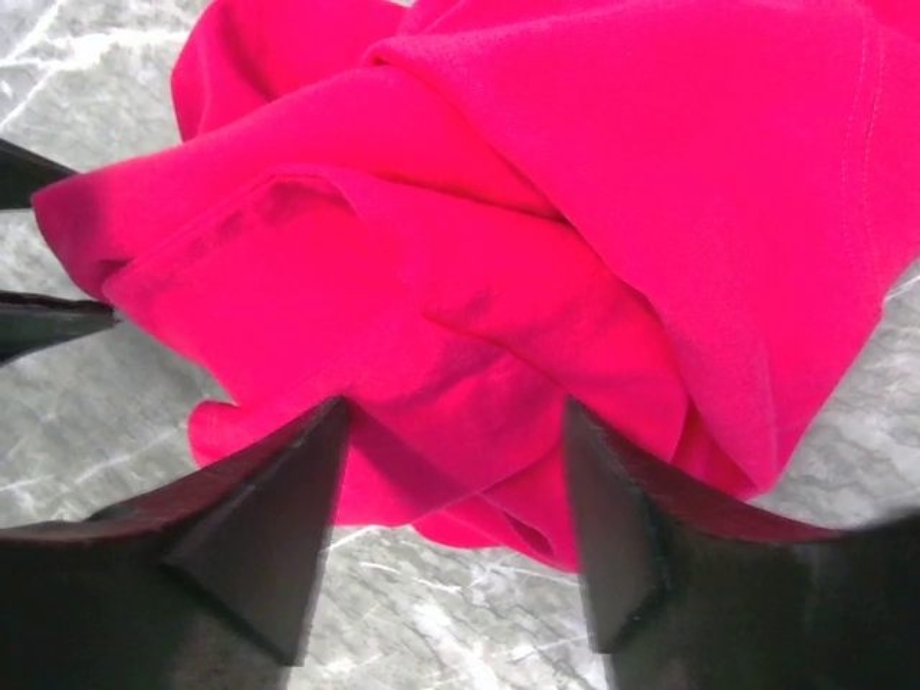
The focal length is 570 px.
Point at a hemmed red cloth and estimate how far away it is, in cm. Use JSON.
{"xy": [452, 214], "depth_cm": 12.5}
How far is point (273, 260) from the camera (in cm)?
14.7
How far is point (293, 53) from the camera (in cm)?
20.8
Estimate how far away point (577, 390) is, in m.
0.143
